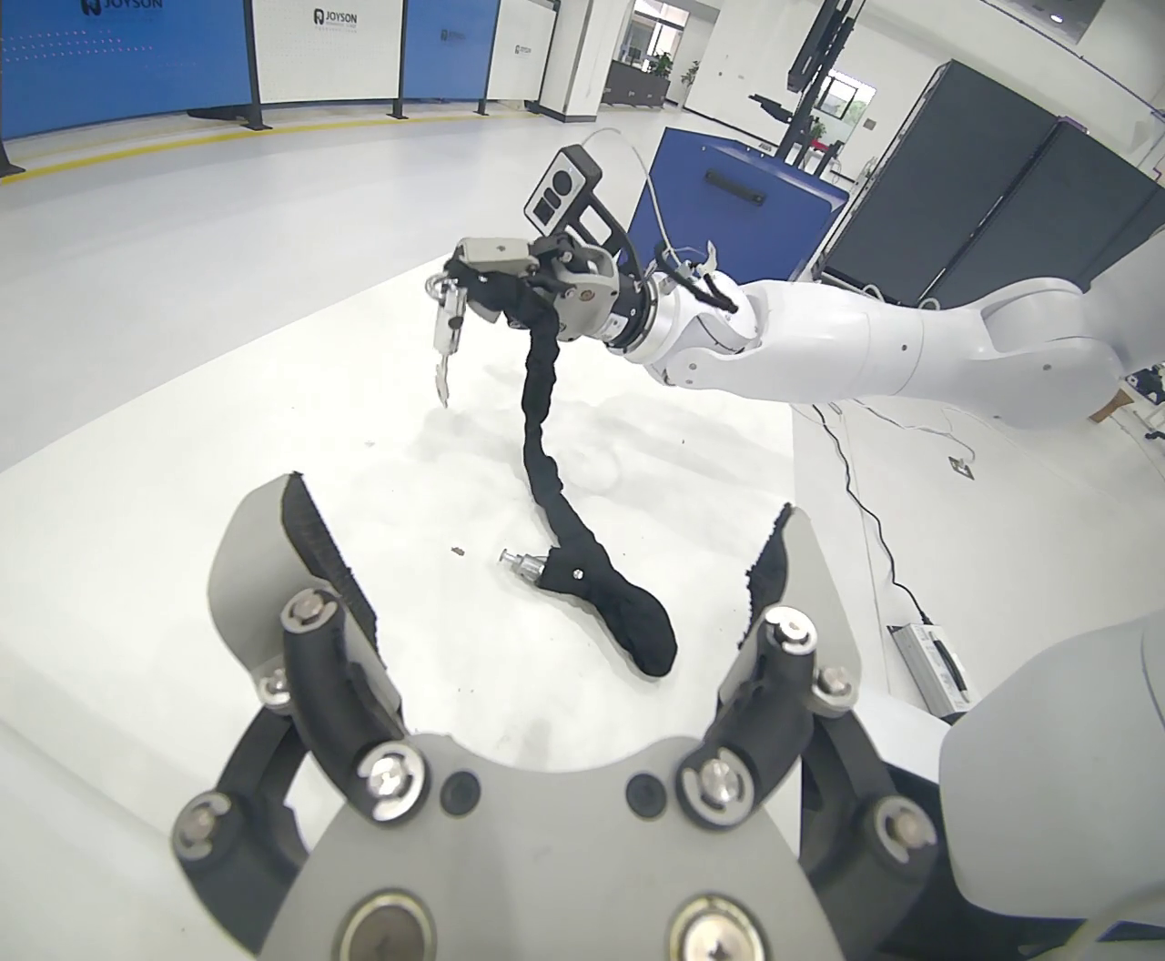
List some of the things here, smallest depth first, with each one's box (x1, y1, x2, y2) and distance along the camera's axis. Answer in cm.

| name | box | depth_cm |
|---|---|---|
| blue metal cabinet | [629, 128, 848, 283] | 93.7 |
| white power strip | [890, 623, 978, 718] | 109.4 |
| white partition panel | [254, 0, 403, 104] | 257.7 |
| blue partition panel | [401, 0, 499, 100] | 348.1 |
| white partition panel | [487, 0, 555, 100] | 407.3 |

